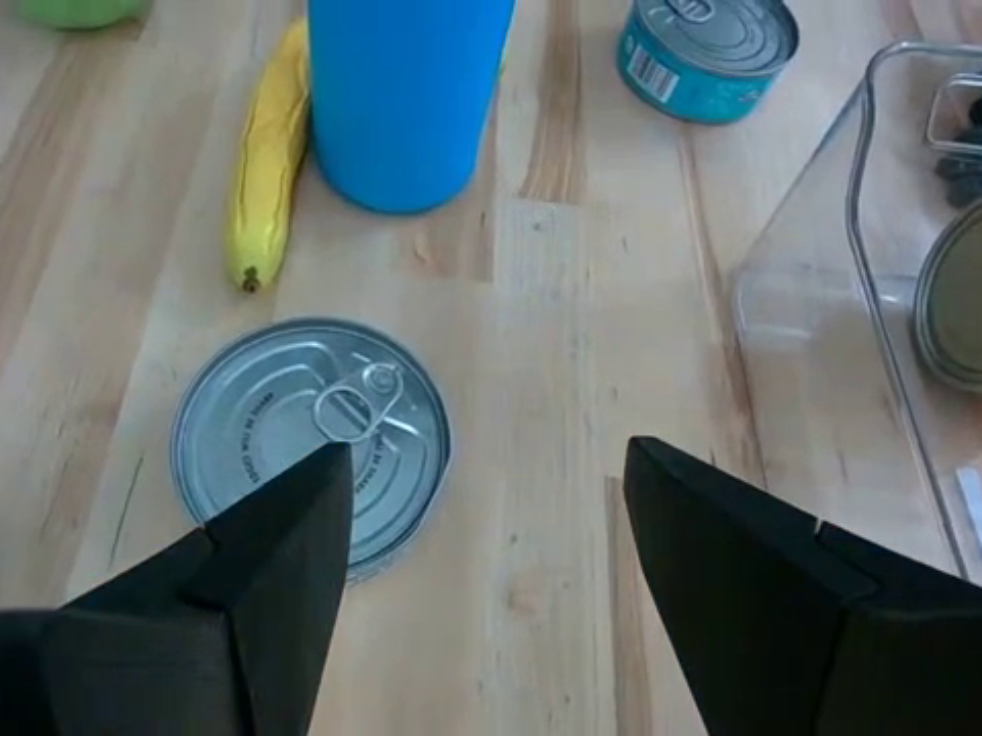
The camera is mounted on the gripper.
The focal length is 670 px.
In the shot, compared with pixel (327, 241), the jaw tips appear lower.
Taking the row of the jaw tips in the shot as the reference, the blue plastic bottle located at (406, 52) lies above it.
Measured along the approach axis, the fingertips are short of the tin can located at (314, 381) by 11 centimeters.
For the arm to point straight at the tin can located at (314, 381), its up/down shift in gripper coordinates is 3 centimeters down.
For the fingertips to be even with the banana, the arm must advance 18 centimeters.
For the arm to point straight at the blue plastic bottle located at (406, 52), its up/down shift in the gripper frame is 7 centimeters up.
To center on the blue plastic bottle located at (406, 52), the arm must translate left.
